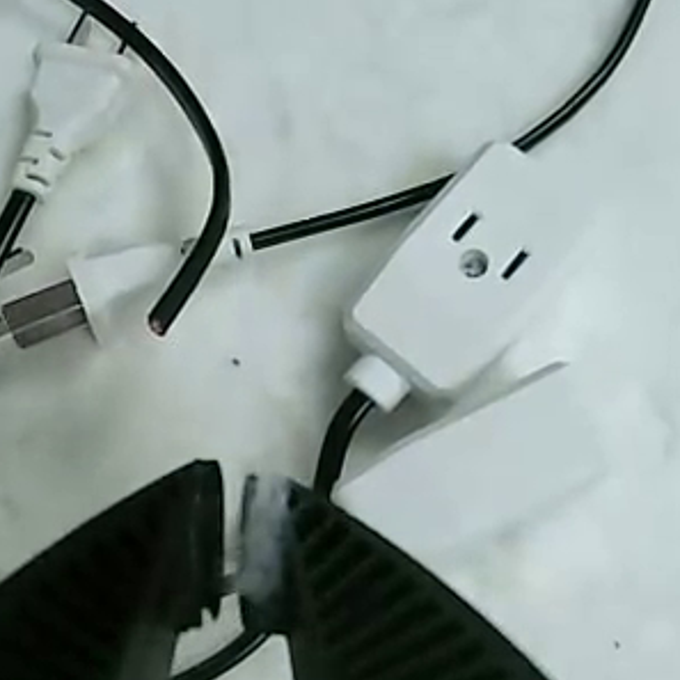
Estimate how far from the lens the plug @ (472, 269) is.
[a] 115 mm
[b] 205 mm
[b] 205 mm
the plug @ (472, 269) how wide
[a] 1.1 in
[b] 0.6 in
[a] 1.1 in
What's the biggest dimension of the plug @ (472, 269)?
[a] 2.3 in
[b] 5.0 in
[a] 2.3 in
